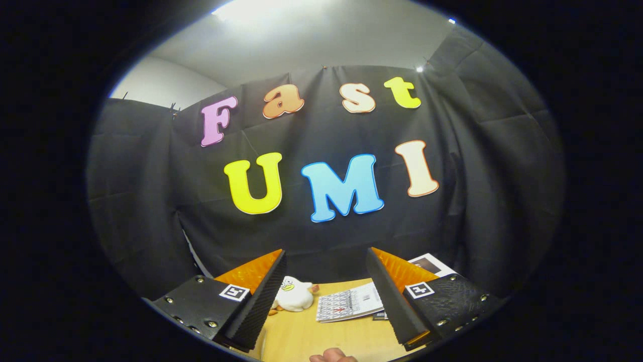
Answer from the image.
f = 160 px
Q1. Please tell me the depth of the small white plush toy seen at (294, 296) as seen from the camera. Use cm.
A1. 45.2cm.

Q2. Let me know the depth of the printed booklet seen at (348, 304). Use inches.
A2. 16.5in.

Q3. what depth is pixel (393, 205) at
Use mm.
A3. 706mm.

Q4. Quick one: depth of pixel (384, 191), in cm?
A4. 70.5cm.

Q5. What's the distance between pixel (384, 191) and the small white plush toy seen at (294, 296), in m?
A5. 0.615m.

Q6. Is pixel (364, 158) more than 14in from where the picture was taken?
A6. Yes.

